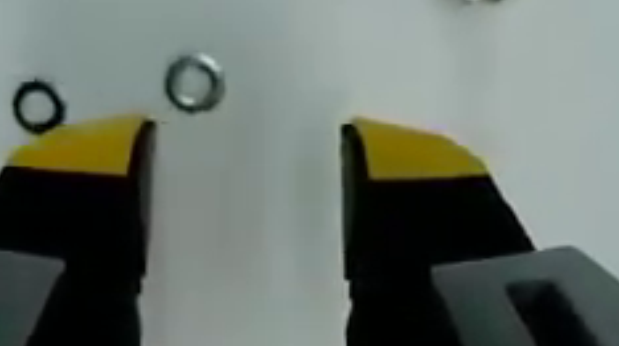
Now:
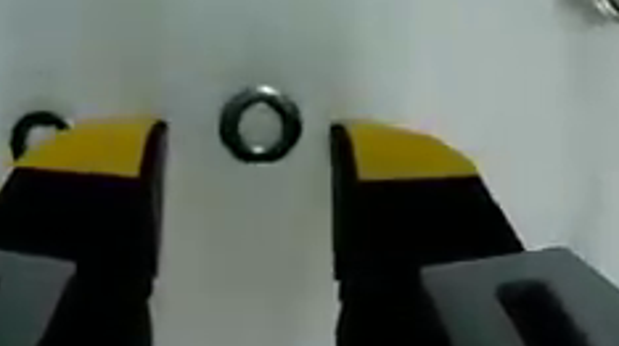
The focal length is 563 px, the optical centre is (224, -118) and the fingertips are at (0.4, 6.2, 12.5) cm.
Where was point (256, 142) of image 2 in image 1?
[189, 95]
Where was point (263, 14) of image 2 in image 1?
[196, 6]
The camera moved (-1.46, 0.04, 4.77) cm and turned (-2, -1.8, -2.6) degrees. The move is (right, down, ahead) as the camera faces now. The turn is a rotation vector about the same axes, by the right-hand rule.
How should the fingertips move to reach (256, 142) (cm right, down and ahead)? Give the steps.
Match in image 1: (189, 95)
Lens distortion: noticeable, but triangulation still works here
With the camera's turn undone = (189, 95) rotated by (2, 1.8, 2.6) degrees = (198, 71)
Parallax in y = 71 − 142 = -71 px
Pixels from centre = 71 − (-118) = 189 px
Depth = (focal length × move down − pixels from centre × move ahead) ÷ parallax = (563 × 0.04 − 189 × 4.77) ÷ (-71) = (22.52 − 901.53) ÷ (-71) = -879.01 ÷ (-71) = 12.4 cm
Right of the camera ≈ 0.8 cm
Down from the camera ≈ 6.2 cm
From the fingertips = (right, down, depth) − fingertips = (0.8, 6.2, 12.4) − (0.4, 6.2, 12.5) = (0.4, 0.0, -0.1) cm
Would the fingertips close on that exact spot? yes
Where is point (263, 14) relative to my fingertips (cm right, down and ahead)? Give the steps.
Match in image 1: (196, 6)
Lens distortion: small
With the camera's turn undone = (196, 6) rotated by (2, 1.8, 2.6) degrees = (209, -16)
Parallax in x = 209 − 263 = -54 px
Pixels from centre = 209 − 224 = -15 px
Depth = (focal length × move right − pixels from centre × move ahead) ÷ parallax = (563 × (-1.46) − (-15) × 4.77) ÷ (-54) = (-821.98 − (-71.55)) ÷ (-54) = -750.43 ÷ (-54) = 13.9 cm
Right of the camera = (x − centre x) × depth ÷ focal length = (263 − 224) × 13.9 ÷ 563 = 1.0 cm
Down from the camera = (y − centre y) × depth ÷ focal length = (14 − (-118)) × 13.9 ÷ 563 = 3.3 cm
From the fingertips = (right, down, depth) − fingertips = (1.0, 3.3, 13.9) − (0.4, 6.2, 12.5) = (0.6, -2.9, 1.4) cm
Would the fingertips close on that exact spot? no
